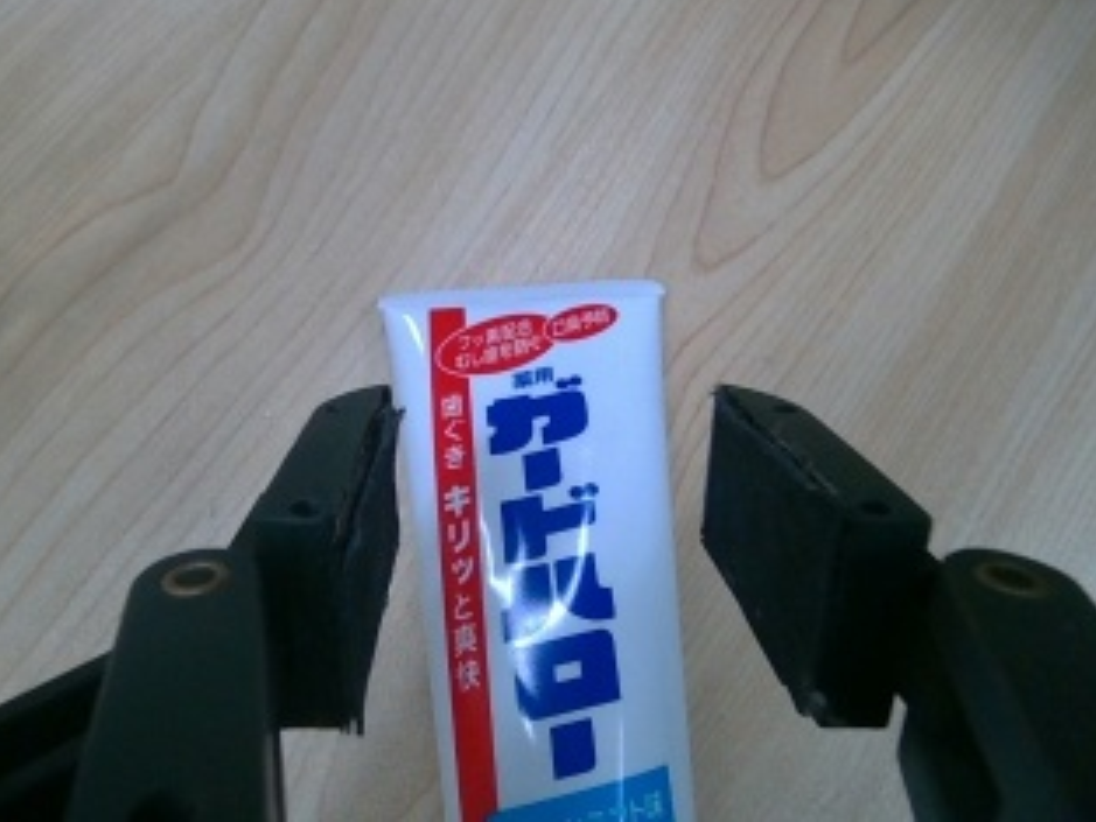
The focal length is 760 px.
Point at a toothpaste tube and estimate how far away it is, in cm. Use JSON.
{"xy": [526, 362], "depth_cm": 15.5}
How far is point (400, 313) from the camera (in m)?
0.16
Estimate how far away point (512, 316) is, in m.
0.16
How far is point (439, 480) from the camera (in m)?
0.14
